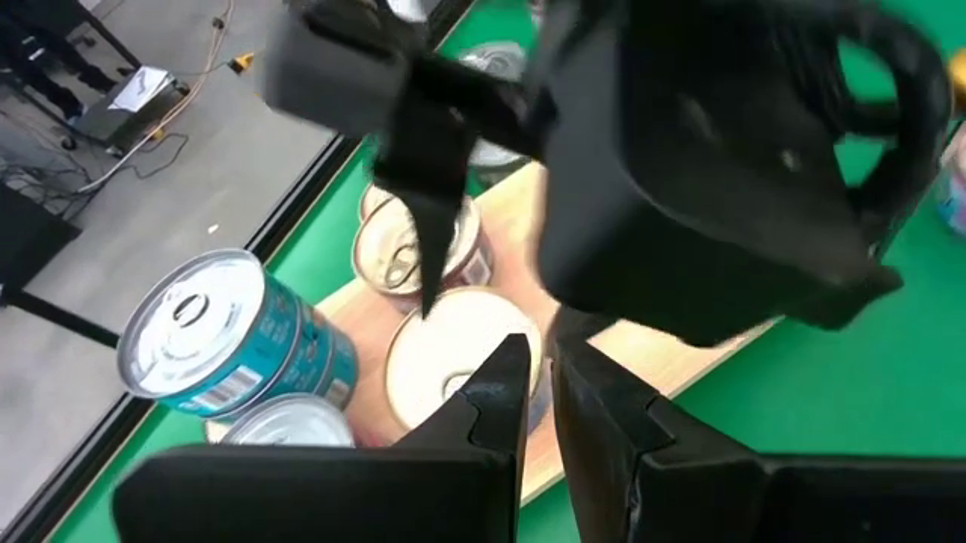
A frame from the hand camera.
From the camera's view, the silver-lidded tin located at <296, 420> is located, with respect to the hand, on the left.
The vertical direction in the picture that takes the blue-labelled tin located at <213, 338> to the silver-lidded tin located at <296, 420> is down.
Direction to move the gripper sideways, toward the blue-labelled tin located at <213, 338>: left.
